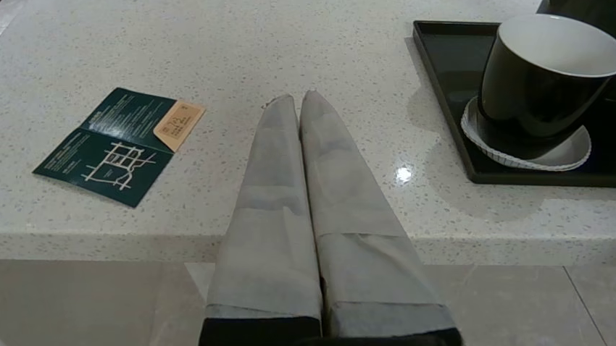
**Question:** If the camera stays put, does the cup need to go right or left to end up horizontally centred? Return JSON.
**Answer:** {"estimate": "left"}

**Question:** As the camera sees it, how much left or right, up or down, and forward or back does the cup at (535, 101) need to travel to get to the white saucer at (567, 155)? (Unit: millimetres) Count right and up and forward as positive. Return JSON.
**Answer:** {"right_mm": 48, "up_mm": -42, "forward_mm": 34}

